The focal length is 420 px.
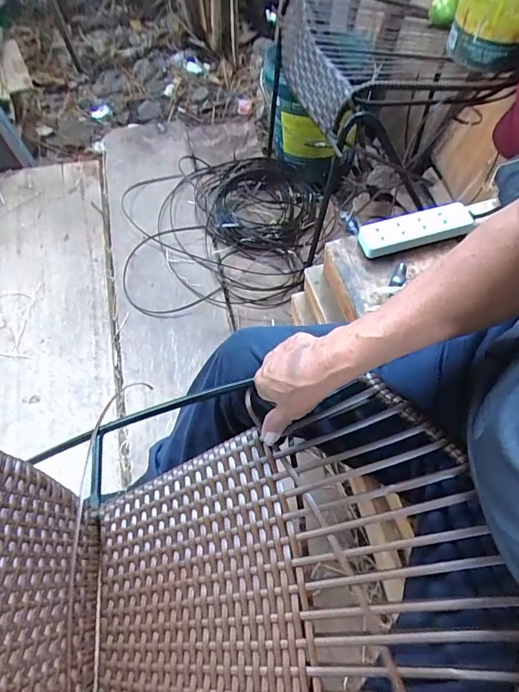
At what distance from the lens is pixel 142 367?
3.014ft

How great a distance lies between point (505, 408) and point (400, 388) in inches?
5.89

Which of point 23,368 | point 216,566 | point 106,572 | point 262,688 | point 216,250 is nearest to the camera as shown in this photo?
point 262,688

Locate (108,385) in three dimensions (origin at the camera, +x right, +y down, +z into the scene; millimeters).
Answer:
(-325, 84, 904)

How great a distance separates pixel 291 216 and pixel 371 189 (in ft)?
1.07

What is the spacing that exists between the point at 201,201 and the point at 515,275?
3.130 feet

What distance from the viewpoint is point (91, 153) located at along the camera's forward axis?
5.044 ft

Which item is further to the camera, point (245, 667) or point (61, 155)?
point (61, 155)

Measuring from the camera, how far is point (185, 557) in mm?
443

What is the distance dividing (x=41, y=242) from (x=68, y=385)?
17.07 inches

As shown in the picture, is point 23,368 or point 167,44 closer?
point 23,368

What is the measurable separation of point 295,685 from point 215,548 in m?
0.14

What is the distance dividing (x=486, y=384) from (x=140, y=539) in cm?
40.2

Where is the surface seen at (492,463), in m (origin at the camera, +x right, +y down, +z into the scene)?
(0.170, 0.086, 0.308)

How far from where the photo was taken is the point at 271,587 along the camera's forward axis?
0.40 m

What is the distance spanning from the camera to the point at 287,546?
0.41 meters

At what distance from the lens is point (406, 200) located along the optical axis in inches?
48.00

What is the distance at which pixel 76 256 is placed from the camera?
107.6 centimetres

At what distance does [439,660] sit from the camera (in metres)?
0.36

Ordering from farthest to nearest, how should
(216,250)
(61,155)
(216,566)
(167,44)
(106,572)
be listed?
(167,44)
(61,155)
(216,250)
(106,572)
(216,566)

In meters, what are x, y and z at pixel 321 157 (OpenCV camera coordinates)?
(0.188, -0.570, 1.273)

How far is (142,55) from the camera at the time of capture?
1.80 metres

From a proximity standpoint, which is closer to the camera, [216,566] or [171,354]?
[216,566]
